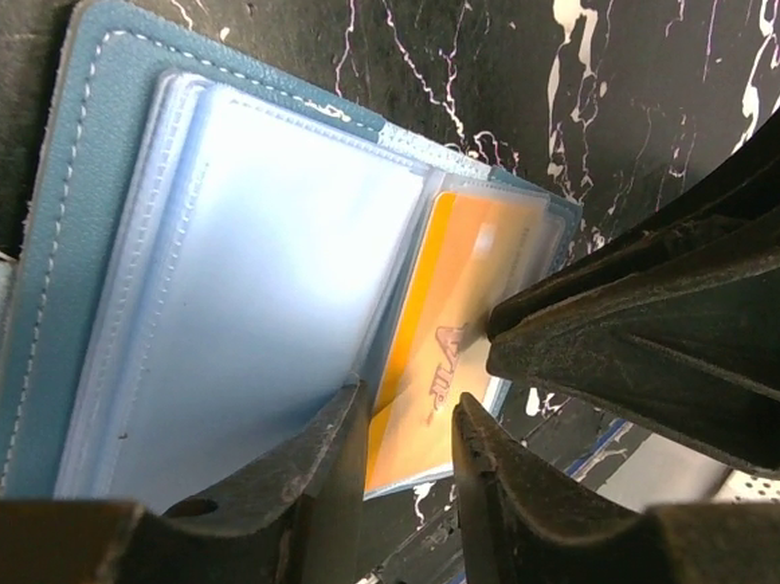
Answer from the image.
Which direction, left or right, in the image should the wallet be carried to place it onto the orange credit card seen at (x=482, y=228)?
right

Someone faces the lens and wants the wallet. Starting from the orange credit card seen at (x=482, y=228), which way should they reach, their left or right?
right

Rebuilding this photo as paper cutout layers, should the wallet be placed behind the orange credit card seen at (x=482, y=228)?
no

